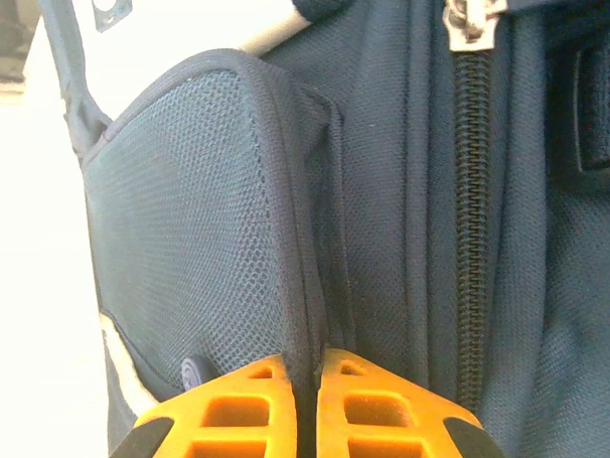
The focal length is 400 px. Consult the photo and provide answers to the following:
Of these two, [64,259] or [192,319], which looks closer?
[192,319]

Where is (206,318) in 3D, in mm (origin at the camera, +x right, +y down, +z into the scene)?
(-27, 25, 111)

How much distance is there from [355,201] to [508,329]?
4.8 cm

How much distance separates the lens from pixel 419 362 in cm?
9.8

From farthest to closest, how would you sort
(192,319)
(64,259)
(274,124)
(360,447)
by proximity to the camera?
(64,259) → (192,319) → (274,124) → (360,447)

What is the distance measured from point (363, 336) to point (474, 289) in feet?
0.101

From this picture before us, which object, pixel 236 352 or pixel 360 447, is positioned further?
pixel 236 352

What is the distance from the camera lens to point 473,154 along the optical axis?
87 mm

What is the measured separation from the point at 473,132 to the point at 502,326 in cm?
4.7

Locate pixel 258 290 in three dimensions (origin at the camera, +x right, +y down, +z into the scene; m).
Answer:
(-0.011, 0.014, 0.091)

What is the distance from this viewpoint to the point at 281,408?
67 mm

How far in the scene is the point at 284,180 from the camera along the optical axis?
8.5cm

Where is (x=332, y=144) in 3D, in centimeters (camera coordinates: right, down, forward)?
(0.7, -2.2, 10.3)

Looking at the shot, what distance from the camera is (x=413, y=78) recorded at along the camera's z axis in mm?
89

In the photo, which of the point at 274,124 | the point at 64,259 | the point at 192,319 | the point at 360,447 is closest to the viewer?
the point at 360,447

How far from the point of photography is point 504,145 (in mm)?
88

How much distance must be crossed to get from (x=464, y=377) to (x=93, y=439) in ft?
2.567

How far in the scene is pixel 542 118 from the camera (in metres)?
0.085

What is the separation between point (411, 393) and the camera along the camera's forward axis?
71 millimetres

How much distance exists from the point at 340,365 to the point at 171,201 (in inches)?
2.67

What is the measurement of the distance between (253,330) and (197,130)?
2.02 inches

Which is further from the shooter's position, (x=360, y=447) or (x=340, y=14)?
(x=340, y=14)

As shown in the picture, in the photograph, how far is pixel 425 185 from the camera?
9.2 cm
